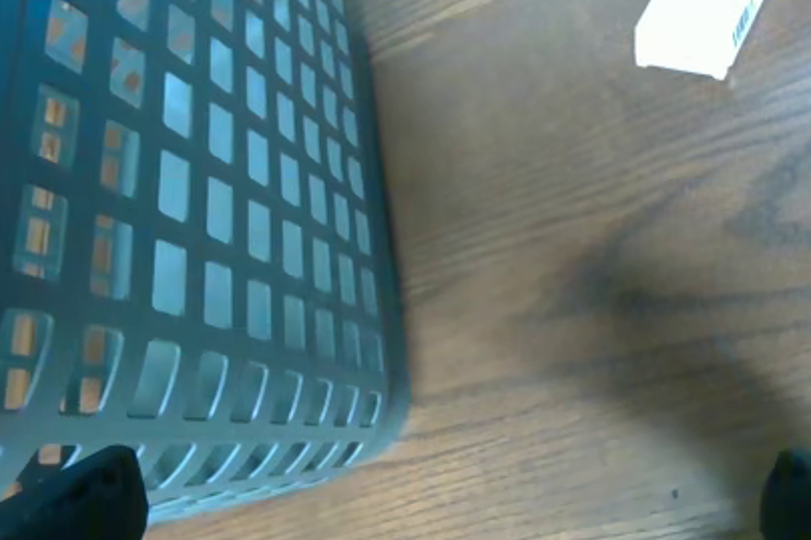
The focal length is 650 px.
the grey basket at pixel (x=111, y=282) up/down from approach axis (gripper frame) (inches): down by 1
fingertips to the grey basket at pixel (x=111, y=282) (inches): 6
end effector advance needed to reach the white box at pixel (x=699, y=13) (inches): 12
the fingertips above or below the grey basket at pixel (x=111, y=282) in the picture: below
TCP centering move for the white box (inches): right by 5, then up by 1
